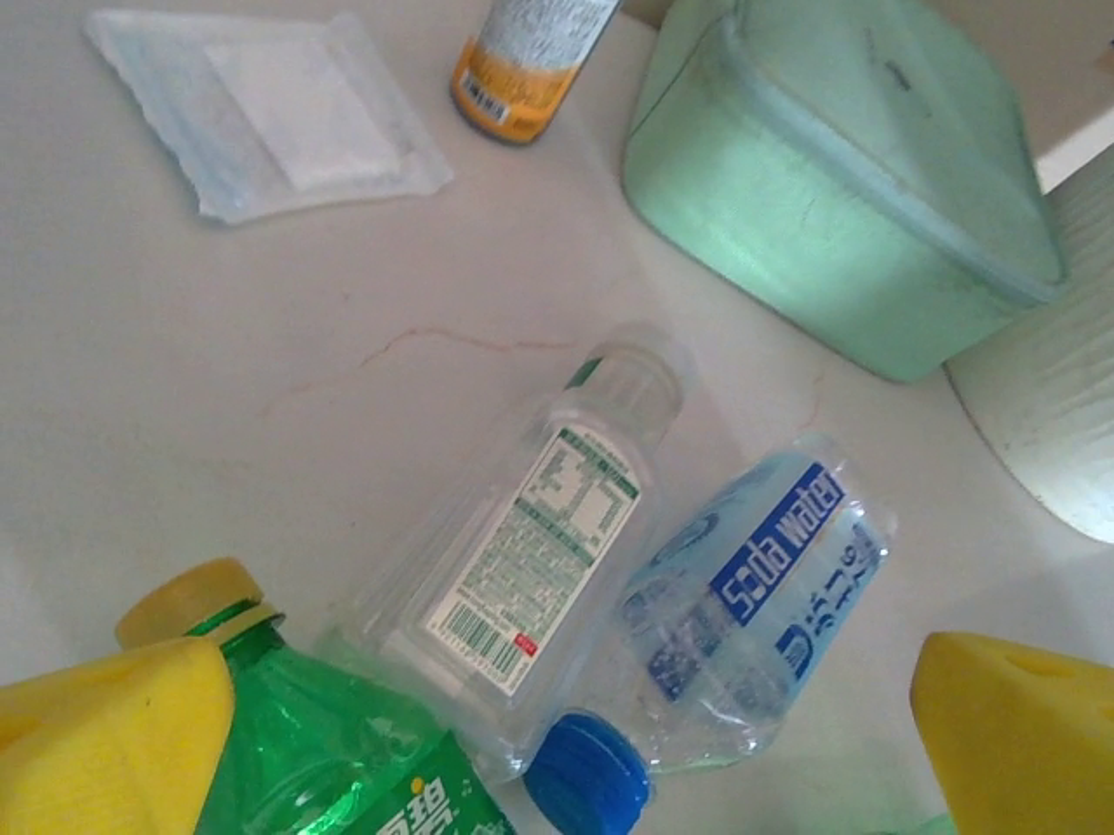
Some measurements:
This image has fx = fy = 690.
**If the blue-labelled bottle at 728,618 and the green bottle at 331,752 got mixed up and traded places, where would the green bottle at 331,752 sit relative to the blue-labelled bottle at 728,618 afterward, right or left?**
right

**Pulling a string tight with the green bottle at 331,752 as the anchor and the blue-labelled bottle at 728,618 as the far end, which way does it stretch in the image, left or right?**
right

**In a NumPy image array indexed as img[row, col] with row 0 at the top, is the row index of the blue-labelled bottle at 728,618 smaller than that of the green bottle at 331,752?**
yes

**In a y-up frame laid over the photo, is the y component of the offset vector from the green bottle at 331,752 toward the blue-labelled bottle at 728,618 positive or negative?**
positive

